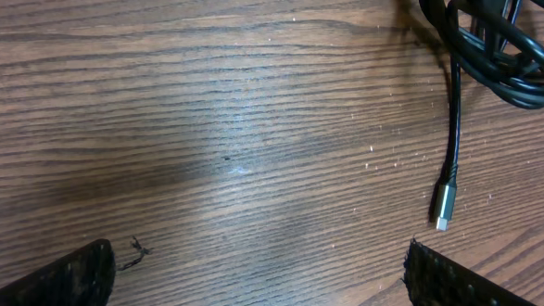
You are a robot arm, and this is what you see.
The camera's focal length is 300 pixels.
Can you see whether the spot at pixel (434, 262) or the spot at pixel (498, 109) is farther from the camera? The spot at pixel (498, 109).
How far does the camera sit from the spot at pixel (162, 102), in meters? 0.150 m.
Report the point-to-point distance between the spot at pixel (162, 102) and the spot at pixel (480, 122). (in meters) 0.205 m.
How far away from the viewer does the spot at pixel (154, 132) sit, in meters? 0.149 m.
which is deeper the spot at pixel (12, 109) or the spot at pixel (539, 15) The spot at pixel (539, 15).
